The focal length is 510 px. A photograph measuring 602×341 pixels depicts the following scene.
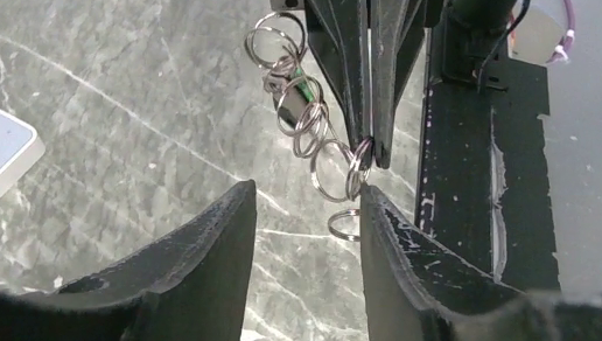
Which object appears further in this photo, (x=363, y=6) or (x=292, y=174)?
(x=292, y=174)

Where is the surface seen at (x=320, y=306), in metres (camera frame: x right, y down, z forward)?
(0.015, 0.100, 0.381)

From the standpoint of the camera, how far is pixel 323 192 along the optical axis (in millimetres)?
417

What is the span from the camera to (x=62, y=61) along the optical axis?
474 mm

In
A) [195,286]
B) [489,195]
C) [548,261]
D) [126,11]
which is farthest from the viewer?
[126,11]

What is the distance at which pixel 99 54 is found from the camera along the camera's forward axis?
1.580ft

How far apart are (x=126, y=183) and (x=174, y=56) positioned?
140 mm

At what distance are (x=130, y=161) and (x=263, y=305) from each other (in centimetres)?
16.3

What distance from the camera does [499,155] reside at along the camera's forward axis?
45.2 centimetres

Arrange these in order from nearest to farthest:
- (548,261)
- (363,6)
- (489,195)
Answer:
(363,6) < (548,261) < (489,195)

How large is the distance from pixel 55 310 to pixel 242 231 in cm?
8.3

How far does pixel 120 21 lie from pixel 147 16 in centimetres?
2.6

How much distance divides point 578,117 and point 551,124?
34mm

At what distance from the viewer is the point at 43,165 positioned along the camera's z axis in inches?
16.52

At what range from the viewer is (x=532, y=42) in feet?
1.744

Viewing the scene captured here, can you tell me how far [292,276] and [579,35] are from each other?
0.426m

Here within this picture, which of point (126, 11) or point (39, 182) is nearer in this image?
point (39, 182)

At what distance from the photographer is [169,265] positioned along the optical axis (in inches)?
3.43

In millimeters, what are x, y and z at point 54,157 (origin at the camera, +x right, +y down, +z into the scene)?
(-203, -12, 424)

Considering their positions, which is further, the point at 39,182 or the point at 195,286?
the point at 39,182

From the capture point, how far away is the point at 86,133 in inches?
17.22

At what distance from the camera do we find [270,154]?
1.445 ft

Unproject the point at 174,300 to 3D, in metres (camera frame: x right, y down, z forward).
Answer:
(-0.018, 0.018, 0.074)
